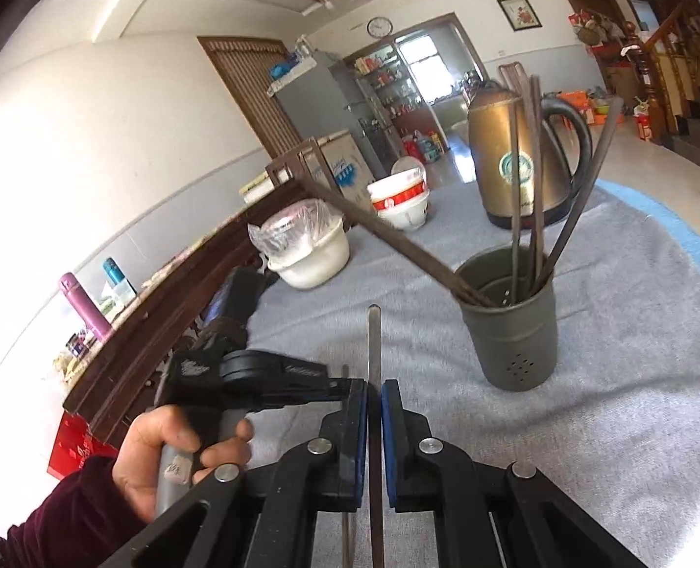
### At what distance from the camera does pixel (530, 247) appear in cm? Leave out the unit.
19.6

### From the camera's point of view, is pixel (461, 95) or pixel (244, 76) farther away?
pixel (461, 95)

### How far into the scene is pixel (444, 495), counting from the camera in cm? Leave out the unit.
5.8

### How far from the camera would you say pixel (351, 86) is in cm? Leave out the unit.
280.4

### Camera-to-pixel (486, 303) range in cm? Leave out the unit.
20.1

### Camera distance of pixel (438, 219) in cm? Leave out the unit.
57.7

